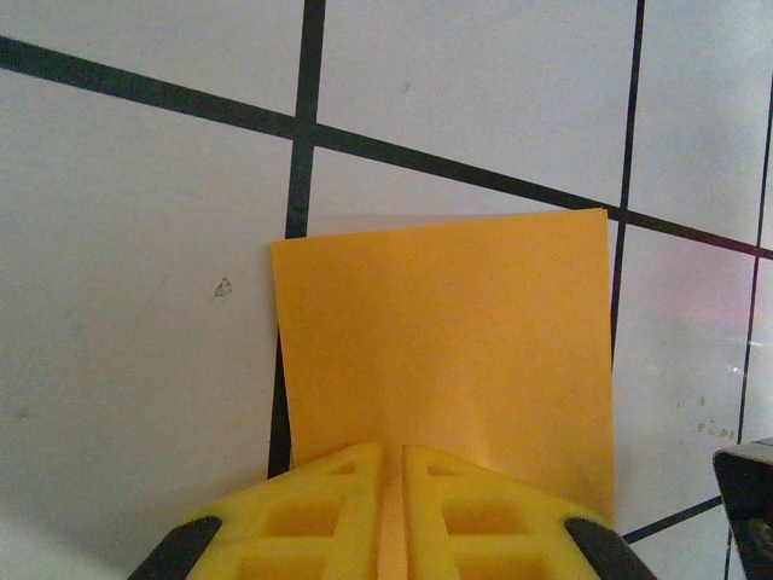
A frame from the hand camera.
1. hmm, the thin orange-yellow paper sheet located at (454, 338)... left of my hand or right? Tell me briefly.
My answer: right.
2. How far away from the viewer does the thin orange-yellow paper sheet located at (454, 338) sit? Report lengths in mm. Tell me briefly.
It's about 104 mm away.
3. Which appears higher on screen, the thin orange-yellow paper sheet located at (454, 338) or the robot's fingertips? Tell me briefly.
In the 2D image, the thin orange-yellow paper sheet located at (454, 338) appears higher than the robot's fingertips.
